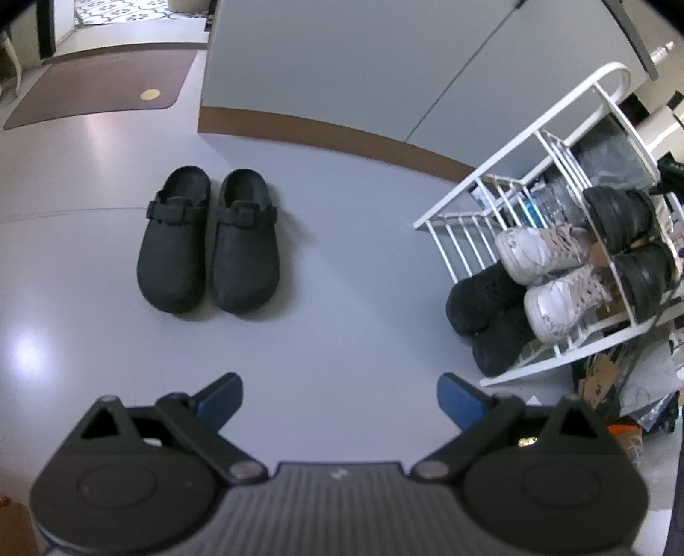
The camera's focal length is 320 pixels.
<question>Is the spot at [148, 278] or is the spot at [268, 151] the farther one from the camera?</question>
<answer>The spot at [268, 151]</answer>
<question>Is the spot at [375, 69] more remote from the camera than the spot at [490, 148]? (yes/no)</question>
<answer>No</answer>
<question>Estimate the camera's range to the spot at [495, 275]. A rough figure will do.</question>
<answer>24 inches</answer>
<question>Estimate depth: the spot at [431, 291]. A rough figure will do.</question>
<answer>27 inches</answer>
<question>In this image, is the spot at [163, 198] over 44 inches away from the camera? (yes/no)</question>
<answer>No</answer>
